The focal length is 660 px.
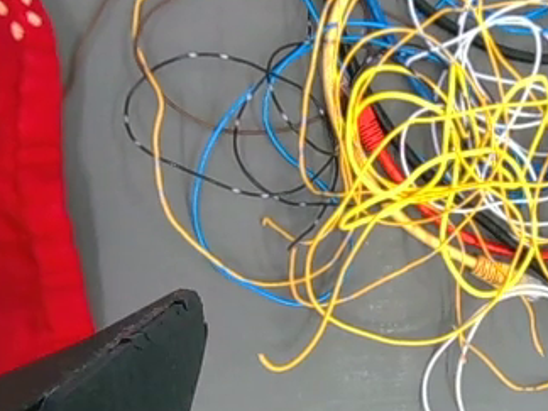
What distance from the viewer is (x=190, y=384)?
14.4cm

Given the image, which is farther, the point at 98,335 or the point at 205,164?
the point at 205,164

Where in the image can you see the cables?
(465, 117)

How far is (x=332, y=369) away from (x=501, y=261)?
0.370 ft

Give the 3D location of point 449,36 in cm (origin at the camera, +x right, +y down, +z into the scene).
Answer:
(9.8, -9.5, 36.3)

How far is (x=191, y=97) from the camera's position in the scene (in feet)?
1.083

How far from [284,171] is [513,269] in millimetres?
134

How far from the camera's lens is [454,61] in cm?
32.2

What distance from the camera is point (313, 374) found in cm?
33.3

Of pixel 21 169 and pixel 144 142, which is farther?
pixel 144 142

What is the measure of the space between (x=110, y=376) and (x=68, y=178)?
0.222 meters

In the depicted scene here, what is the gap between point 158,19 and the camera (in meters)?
0.330

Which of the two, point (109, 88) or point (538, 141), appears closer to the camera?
point (109, 88)

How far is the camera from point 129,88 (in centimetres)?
32.4

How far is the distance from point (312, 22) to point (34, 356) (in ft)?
0.666

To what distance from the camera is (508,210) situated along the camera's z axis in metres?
0.340

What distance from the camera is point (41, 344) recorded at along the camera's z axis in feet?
0.961

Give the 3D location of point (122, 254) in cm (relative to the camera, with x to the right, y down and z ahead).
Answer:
(-6.8, 2.3, 31.8)
